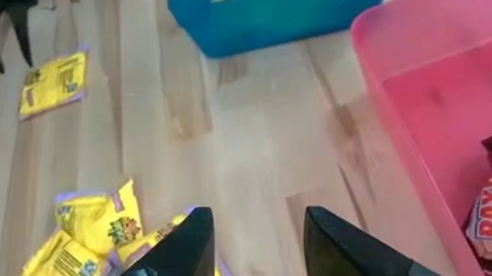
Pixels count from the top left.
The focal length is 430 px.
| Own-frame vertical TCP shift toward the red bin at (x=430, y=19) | up |
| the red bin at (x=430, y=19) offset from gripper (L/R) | 13.1cm right |
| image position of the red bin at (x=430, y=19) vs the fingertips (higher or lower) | higher |
